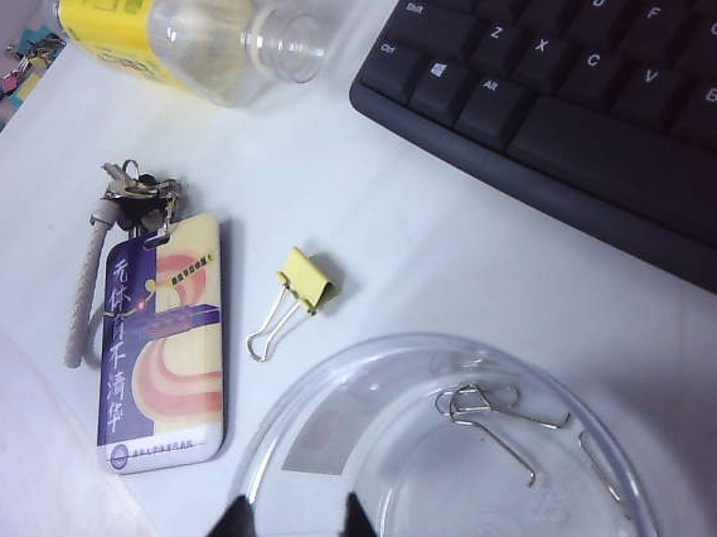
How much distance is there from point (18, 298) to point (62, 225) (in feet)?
0.16

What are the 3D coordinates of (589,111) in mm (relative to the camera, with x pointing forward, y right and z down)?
(185, 73, -50)

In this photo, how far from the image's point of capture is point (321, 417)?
214mm

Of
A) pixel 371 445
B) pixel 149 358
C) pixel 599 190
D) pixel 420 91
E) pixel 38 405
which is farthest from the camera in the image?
pixel 38 405

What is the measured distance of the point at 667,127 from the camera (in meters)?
0.17

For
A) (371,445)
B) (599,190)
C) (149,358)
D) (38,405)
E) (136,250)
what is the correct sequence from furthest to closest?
(38,405)
(136,250)
(149,358)
(371,445)
(599,190)

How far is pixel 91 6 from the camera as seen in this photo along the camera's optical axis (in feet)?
0.95

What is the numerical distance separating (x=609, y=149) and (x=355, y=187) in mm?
104

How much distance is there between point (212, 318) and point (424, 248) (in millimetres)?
98

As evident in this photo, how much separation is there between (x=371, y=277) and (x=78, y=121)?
0.813 ft

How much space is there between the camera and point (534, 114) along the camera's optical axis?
19.4cm

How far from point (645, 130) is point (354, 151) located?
0.12 m

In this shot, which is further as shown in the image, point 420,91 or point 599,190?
point 420,91

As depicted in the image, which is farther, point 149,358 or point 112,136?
point 112,136

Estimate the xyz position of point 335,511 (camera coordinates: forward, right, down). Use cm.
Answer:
(20.2, -0.8, 8.6)

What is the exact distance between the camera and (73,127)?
0.36 m

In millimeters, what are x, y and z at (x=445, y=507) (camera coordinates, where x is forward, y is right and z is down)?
(183, 28, 76)

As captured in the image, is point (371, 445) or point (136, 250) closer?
point (371, 445)

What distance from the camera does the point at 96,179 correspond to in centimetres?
33.5

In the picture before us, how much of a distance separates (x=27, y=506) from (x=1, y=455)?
0.05 m

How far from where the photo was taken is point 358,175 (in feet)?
0.81

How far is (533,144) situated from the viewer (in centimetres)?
19.2

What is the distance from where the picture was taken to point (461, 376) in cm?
19.4
